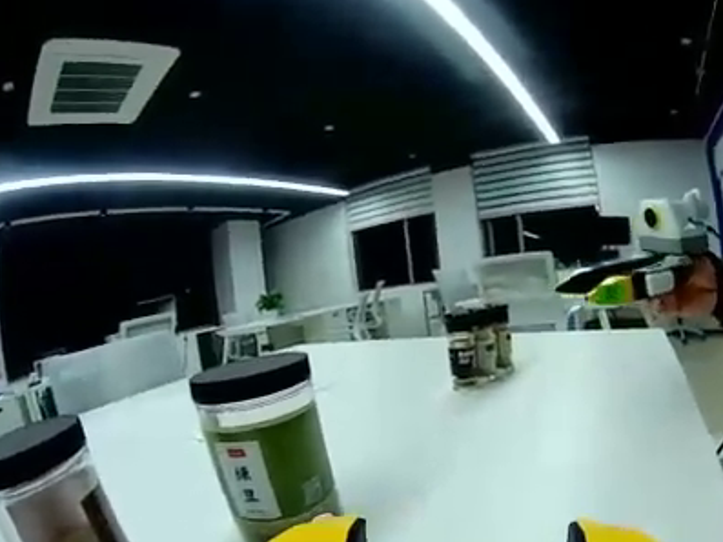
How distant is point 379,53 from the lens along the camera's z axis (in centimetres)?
261.0

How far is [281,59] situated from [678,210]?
110.35 inches

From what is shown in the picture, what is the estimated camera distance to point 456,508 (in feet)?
0.727

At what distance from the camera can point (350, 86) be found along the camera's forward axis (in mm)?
3045

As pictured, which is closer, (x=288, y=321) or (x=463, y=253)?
(x=288, y=321)

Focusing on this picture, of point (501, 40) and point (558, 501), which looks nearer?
point (558, 501)

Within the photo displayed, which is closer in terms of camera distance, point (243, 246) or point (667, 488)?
point (667, 488)

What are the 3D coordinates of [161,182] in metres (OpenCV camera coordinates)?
(-2.436, -1.147, 4.104)

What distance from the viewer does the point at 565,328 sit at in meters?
1.678

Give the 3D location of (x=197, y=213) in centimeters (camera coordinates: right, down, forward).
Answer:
(-250.4, -95.0, 544.0)

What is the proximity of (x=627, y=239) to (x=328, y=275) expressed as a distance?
169.98 inches

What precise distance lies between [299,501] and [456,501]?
11.3 centimetres

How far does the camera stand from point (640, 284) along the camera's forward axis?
0.299 metres

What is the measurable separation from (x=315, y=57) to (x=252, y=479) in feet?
9.612

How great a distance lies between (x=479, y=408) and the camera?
417 mm

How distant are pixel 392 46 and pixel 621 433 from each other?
9.568 ft

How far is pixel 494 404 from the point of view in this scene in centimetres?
41.8

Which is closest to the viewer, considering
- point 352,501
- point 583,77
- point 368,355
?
point 352,501

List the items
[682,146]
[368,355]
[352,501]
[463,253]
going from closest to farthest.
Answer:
[352,501]
[368,355]
[682,146]
[463,253]

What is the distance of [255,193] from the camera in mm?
5476

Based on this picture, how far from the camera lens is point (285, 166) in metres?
4.573

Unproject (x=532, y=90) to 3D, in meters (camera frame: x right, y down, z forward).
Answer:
(1.466, -1.804, 3.118)

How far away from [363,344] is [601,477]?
0.910 meters
